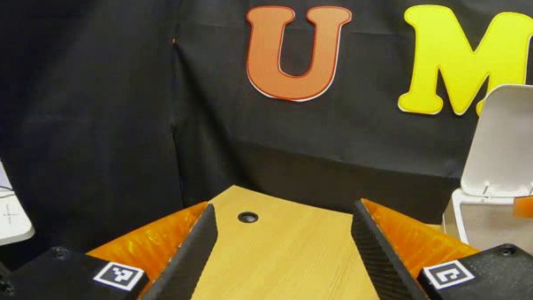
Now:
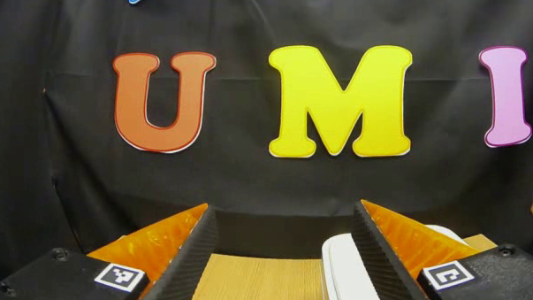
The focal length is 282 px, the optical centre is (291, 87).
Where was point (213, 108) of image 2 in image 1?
[347, 60]
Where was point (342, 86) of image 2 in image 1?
[472, 47]
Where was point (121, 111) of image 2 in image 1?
[254, 59]
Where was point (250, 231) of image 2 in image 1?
[365, 185]
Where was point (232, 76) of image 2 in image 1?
[367, 30]
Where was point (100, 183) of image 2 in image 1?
[221, 129]
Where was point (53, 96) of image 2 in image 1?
[182, 45]
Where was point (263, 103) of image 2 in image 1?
[397, 57]
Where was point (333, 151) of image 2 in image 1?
[458, 111]
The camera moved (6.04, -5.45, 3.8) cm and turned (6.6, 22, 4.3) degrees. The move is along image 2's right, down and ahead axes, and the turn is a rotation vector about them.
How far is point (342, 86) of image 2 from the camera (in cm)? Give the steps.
Match in image 1: (472, 47)
Lens distortion: too large to triangulate
Depth by eye ≈ 68.5 cm
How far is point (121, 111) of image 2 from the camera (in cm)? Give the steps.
Match in image 1: (254, 59)
Lens distortion: too large to triangulate
Depth by eye ≈ 67.7 cm
